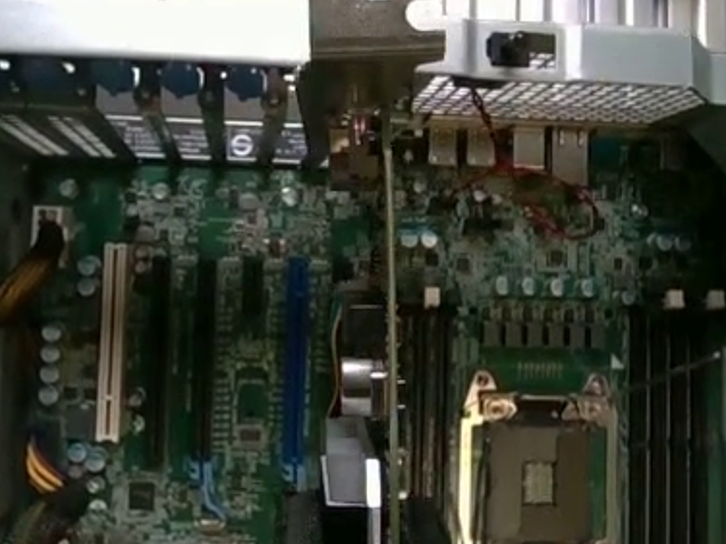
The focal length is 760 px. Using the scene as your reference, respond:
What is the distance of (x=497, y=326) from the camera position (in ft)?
1.185

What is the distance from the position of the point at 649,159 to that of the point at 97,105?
0.263m

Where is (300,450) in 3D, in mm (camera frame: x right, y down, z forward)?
(-29, 80, 345)

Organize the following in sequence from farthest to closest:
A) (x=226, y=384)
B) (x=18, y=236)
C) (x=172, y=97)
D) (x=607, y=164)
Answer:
(x=607, y=164)
(x=226, y=384)
(x=18, y=236)
(x=172, y=97)

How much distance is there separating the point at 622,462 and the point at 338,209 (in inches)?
7.08

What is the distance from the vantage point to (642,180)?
37.9 centimetres

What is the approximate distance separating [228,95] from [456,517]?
0.225 meters

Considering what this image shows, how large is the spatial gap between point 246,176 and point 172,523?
0.525 ft

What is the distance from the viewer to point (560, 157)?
34.1 cm

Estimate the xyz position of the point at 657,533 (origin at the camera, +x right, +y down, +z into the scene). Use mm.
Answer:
(138, 123, 377)

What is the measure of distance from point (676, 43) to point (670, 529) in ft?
0.824

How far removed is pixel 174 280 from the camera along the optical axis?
13.40 inches

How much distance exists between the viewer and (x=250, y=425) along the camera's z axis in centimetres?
34.5

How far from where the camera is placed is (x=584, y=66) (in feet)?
0.703

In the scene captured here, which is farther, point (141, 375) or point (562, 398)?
point (562, 398)

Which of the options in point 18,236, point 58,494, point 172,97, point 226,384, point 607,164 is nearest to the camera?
point 172,97

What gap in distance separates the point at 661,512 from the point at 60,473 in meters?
0.274

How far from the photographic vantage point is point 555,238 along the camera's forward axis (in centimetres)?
37.2

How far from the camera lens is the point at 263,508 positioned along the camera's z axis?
1.134 ft

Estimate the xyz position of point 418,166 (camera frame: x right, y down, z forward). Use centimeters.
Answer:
(2.5, -5.0, 35.9)

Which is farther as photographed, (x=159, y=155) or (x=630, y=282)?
(x=630, y=282)

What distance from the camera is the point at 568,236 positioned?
1.222 ft

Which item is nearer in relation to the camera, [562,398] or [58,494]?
[58,494]
